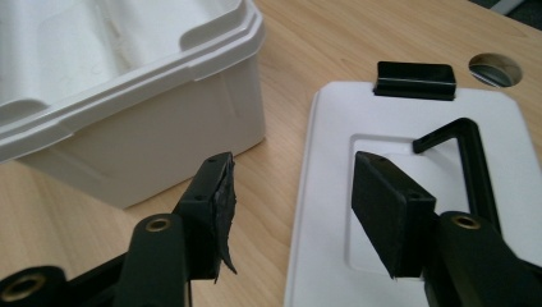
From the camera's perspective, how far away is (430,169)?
8.66 inches

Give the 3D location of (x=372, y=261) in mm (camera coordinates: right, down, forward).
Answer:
(72, 76, 195)

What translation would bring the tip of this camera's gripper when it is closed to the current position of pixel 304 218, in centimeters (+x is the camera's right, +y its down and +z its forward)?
(1.7, 4.2, 9.6)

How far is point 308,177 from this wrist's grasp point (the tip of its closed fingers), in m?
0.11

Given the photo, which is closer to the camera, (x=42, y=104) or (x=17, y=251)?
(x=42, y=104)

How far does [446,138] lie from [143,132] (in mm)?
213

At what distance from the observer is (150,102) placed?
163mm

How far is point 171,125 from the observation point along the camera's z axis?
18.8cm

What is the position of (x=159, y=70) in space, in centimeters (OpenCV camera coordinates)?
(-5.9, -4.4, 14.7)

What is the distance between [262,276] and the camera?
211 millimetres

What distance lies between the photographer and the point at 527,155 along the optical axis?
0.21 meters

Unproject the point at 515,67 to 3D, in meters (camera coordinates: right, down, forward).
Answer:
(0.255, -0.089, 0.287)

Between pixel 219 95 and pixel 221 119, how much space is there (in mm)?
26

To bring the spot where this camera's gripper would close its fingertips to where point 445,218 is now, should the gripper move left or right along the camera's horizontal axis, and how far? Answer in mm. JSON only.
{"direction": "right", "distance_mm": 34}

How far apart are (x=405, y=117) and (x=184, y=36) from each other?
0.622 feet

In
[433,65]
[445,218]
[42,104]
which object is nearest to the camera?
[445,218]

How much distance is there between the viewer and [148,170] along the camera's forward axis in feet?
0.70

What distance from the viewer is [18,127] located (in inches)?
5.40

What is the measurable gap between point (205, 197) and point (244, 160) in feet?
0.62

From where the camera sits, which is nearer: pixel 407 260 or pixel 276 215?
pixel 407 260

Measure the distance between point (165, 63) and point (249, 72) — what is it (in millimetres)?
55

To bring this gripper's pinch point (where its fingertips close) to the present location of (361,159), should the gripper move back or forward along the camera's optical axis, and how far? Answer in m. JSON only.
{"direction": "back", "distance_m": 0.019}

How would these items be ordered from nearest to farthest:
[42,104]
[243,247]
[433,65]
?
1. [42,104]
2. [243,247]
3. [433,65]

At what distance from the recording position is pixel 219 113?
20.0 cm

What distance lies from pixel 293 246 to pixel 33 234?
234 millimetres

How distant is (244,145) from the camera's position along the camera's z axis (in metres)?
0.25

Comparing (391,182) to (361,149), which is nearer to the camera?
(391,182)
